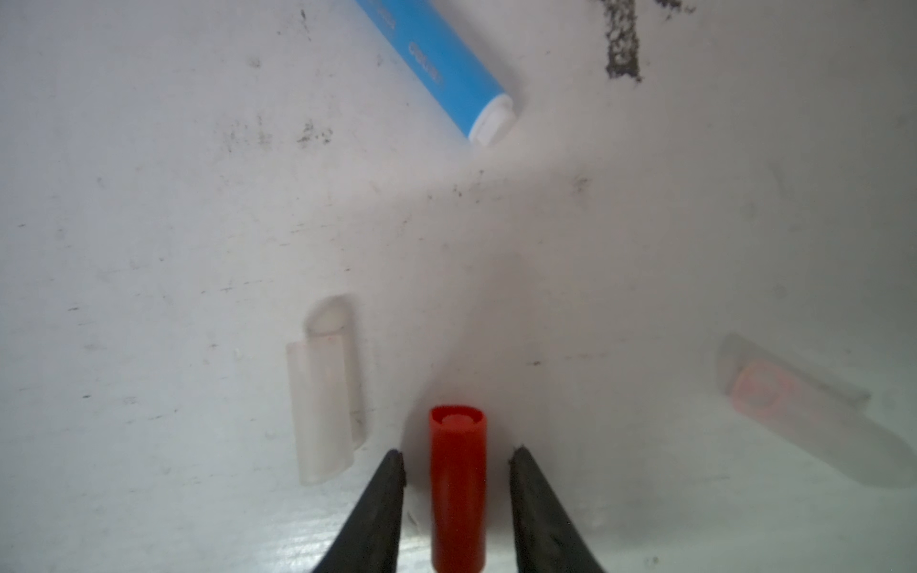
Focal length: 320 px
Centering the claw on the pink-tinted cap at (794, 401) means moving it 0.098m to the right and 0.017m up.
In the gripper's forward direction, the gap from the tips to the pink-tinted cap at (794, 401) measures 0.005m.
Measured sideways from the fingers, the position of the red cap at (457, 486) is 0.001m to the right.
